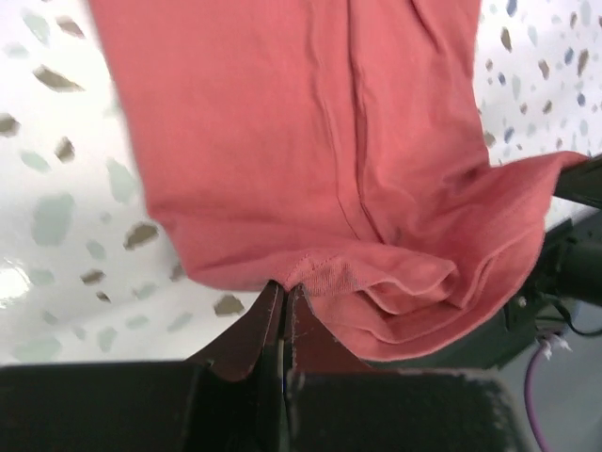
Out of point <436, 129> and point <114, 55>, closest to the camera is point <114, 55>.
Looking through the camera, point <314, 143> is about 232 millimeters away.
In this photo, of point <141, 225> and point <321, 263>, the more distant one is point <141, 225>.
The camera sees point <78, 132> at a depth of 173 millimeters.
Along the camera's viewing axis, point <90, 235> is 184 millimeters out.
